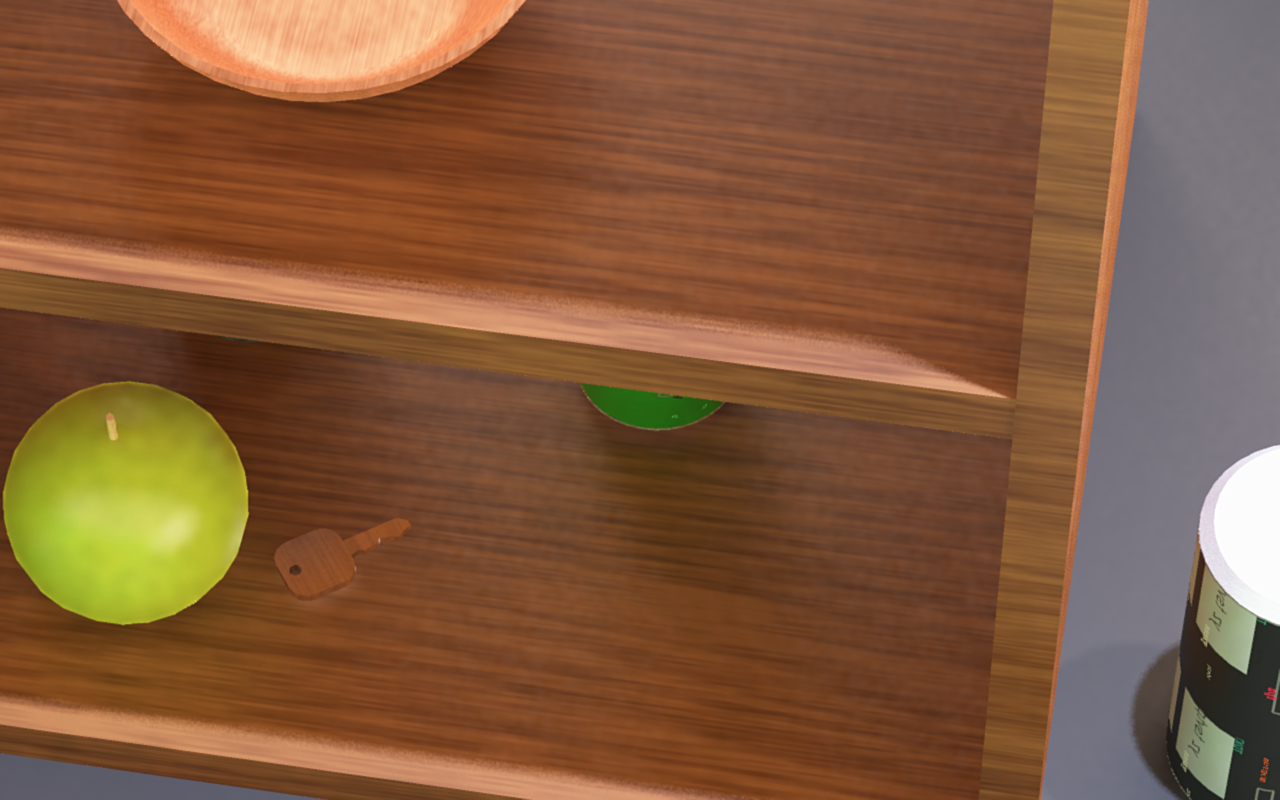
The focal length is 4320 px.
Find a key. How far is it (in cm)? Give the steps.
Pixel: (329, 558)
Endpoints: (282, 579), (409, 524)
Size in pixels = sqrt((409 - 282)^2 + (579 - 524)^2) = 138 px
True size: about 4.4 cm
Depth = focal length * true size / size in pixels = 4320 * 4.4 / 138 = 137.7 cm
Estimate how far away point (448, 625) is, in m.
1.348
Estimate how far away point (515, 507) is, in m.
1.374
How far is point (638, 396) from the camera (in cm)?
137.3
